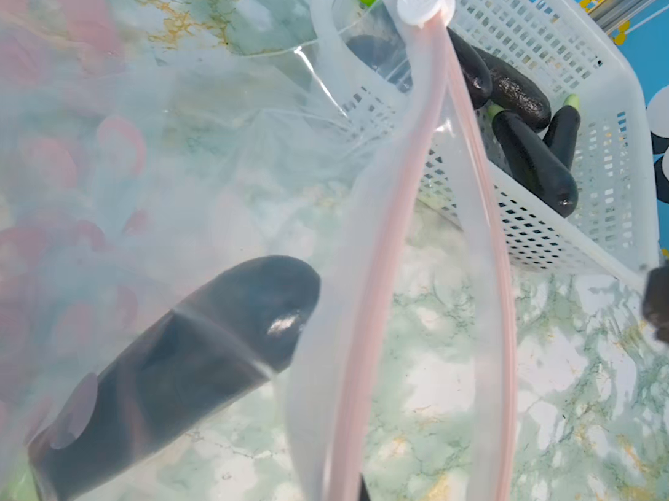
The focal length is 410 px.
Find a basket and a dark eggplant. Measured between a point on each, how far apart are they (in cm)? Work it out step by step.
Basket: at (516, 15), depth ~ 44.4 cm
Dark eggplant: at (528, 153), depth ~ 42.1 cm
Gap in the image plane ~ 14.5 cm
Depth gap = 44.4 - 42.1 = 2.3 cm
Distance = sqrt(gap in the image plane**2 + depth gap**2) = sqrt(14.5**2 + 2.3**2) = 14.7 cm
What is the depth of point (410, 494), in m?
0.302
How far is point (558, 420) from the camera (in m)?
0.402
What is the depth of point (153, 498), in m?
0.223
